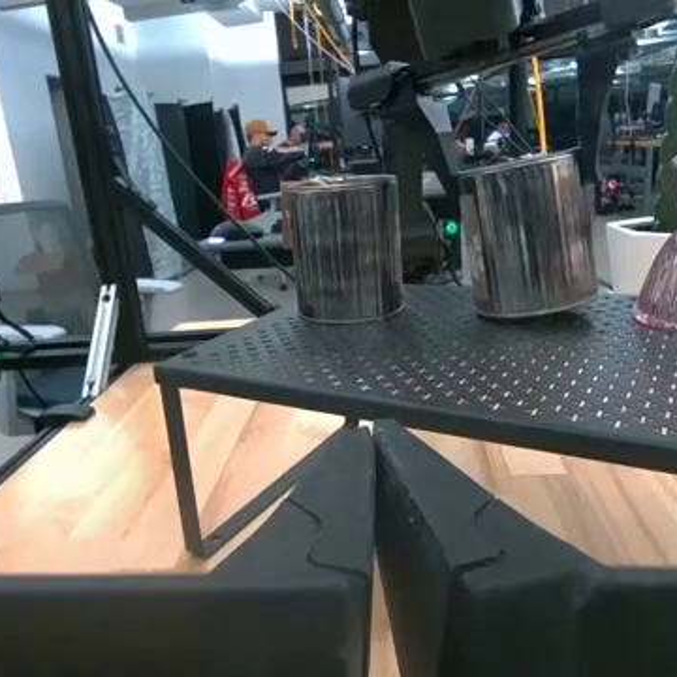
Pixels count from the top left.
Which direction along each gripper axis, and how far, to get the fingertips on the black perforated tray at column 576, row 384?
Right: 4.3 inches, down: 2.4 inches, forward: 6.2 inches.
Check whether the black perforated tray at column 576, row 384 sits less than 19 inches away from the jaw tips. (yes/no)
Yes.
